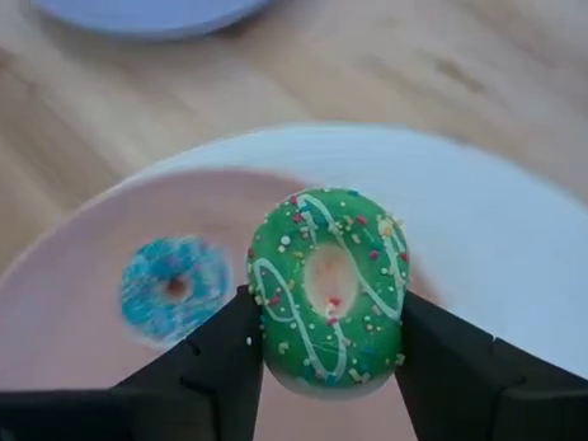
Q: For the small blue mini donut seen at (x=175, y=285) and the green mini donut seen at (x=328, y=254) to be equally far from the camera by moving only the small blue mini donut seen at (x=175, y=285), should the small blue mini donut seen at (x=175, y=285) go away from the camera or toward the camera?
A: Toward the camera
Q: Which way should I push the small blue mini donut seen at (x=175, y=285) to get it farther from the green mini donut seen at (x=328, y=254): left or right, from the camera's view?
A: Left
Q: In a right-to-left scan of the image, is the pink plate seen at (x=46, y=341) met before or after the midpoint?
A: After
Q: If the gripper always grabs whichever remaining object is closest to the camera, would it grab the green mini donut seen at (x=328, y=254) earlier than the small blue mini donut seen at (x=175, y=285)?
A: Yes
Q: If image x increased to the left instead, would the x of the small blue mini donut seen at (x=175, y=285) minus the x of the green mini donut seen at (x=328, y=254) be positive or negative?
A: Positive
